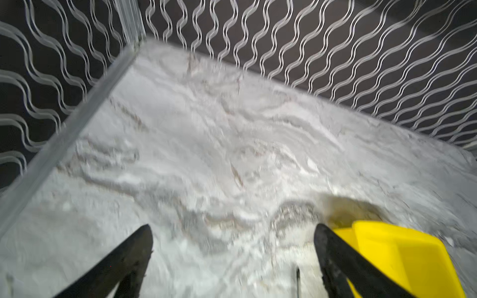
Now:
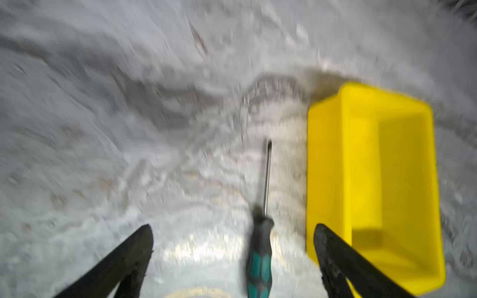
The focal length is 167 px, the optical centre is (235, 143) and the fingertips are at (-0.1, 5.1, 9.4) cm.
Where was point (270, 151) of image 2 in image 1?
[299, 279]
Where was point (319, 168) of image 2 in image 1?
out of view
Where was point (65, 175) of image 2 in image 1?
out of view
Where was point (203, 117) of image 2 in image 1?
[239, 242]
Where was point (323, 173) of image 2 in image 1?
out of view
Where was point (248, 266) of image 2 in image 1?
out of view
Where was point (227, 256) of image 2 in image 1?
out of view
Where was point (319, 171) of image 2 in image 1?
out of view
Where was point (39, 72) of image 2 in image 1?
[128, 207]
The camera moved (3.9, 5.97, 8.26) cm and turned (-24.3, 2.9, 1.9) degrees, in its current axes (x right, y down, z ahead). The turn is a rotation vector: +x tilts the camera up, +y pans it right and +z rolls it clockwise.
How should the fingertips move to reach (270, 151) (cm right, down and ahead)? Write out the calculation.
Match in image 1: (299, 279)
Lens distortion: small, but non-square pixels can throw off triangulation
Depth ≈ 24.7 cm
Right of the camera = (x - centre x) * depth / focal length = (270 - 235) * 24.7 / 167 = 5.2 cm
Down from the camera = (y - centre y) * depth / focal length = (151 - 143) * 24.7 / 167 = 1.2 cm
From the fingertips = (right, down, depth) - fingertips = (5.2, 1.2, 24.7) - (-0.1, 5.1, 9.4) = (5.3, -3.9, 15.3) cm
If I closed now, would that point be between the fingertips? no
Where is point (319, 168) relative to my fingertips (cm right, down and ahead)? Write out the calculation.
Match in image 1: out of view, so can't triangulate
Depth ≈ 24.4 cm
Right of the camera ≈ 12.2 cm
Down from the camera ≈ 3.5 cm
From the fingertips = (right, down, depth) - fingertips = (12.2, 3.5, 24.4) - (-0.1, 5.1, 9.4) = (12.3, -1.6, 15.0) cm
If I closed now, would that point be between the fingertips? no
